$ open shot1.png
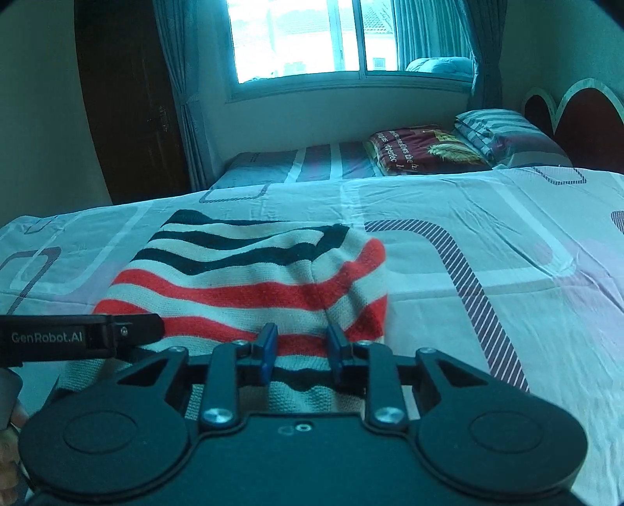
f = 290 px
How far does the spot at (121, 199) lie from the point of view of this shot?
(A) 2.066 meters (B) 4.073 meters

A

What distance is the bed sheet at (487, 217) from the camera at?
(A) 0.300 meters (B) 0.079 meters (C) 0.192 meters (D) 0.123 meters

A

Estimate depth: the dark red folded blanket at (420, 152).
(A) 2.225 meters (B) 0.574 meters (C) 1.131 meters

C

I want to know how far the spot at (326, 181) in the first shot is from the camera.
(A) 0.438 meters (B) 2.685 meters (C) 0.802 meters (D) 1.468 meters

A

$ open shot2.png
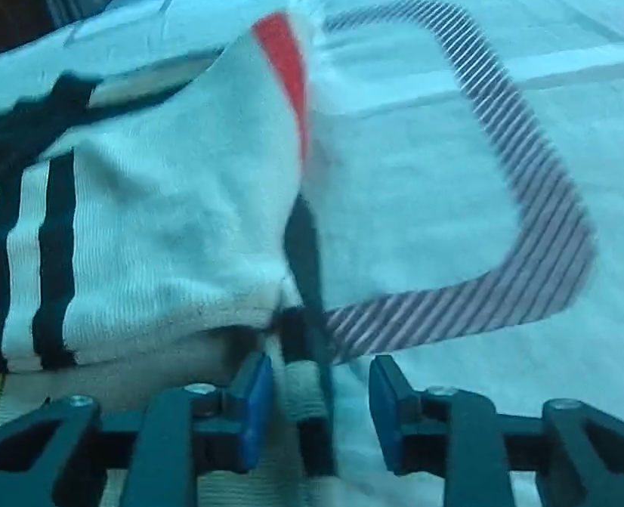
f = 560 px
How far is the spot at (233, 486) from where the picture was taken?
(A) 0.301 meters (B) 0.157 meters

B

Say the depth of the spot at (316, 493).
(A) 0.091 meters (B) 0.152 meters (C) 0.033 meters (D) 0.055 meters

B

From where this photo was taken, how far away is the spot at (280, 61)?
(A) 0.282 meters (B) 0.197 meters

A

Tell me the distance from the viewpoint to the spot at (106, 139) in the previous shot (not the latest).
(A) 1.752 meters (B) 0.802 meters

A

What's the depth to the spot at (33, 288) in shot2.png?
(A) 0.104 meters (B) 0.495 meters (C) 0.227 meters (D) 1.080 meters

C

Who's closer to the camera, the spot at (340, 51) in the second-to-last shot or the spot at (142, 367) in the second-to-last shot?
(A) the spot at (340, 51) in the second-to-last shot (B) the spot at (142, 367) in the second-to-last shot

B

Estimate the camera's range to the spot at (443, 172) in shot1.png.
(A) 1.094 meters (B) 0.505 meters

A

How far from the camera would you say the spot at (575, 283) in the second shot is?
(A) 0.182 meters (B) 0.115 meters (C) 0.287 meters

A

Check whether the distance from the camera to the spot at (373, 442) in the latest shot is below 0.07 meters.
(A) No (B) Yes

A

